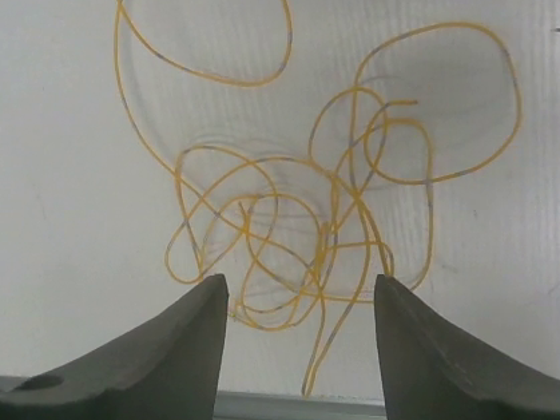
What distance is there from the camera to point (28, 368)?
0.375 metres

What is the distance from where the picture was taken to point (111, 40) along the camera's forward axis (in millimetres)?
265

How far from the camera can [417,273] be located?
0.251 meters

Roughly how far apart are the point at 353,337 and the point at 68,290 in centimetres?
18.4

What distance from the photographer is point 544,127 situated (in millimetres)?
211

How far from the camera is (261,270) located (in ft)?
0.922

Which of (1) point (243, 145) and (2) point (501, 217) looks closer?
(2) point (501, 217)

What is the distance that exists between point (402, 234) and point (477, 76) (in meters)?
0.078

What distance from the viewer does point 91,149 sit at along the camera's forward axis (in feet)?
0.955

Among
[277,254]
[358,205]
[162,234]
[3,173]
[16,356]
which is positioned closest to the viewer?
[358,205]

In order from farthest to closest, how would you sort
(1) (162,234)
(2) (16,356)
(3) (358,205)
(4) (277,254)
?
1. (2) (16,356)
2. (1) (162,234)
3. (4) (277,254)
4. (3) (358,205)

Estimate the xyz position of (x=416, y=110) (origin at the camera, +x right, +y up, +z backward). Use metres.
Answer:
(0.060, 0.043, -0.227)

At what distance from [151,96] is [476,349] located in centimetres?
22.0

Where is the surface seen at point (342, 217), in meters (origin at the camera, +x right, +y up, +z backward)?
(0.031, -0.004, -0.255)

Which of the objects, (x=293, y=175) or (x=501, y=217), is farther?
(x=293, y=175)

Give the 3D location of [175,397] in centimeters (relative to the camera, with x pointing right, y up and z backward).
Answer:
(-1.8, -3.3, -9.2)

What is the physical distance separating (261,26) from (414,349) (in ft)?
0.598

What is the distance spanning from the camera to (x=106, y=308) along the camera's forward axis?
32.9 cm

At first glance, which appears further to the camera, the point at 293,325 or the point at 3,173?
the point at 3,173

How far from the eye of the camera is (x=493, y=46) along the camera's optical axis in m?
0.208

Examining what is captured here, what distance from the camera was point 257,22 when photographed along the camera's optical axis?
23.8 cm

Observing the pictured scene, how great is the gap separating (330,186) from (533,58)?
0.336ft

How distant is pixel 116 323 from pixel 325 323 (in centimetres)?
13.8
